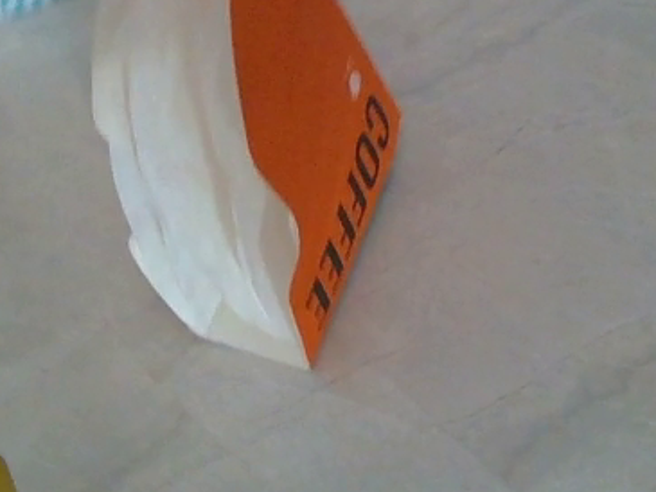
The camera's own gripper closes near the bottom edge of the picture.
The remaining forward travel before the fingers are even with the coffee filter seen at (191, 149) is 152 millimetres.
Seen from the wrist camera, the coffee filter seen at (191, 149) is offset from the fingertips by 55 millimetres left.
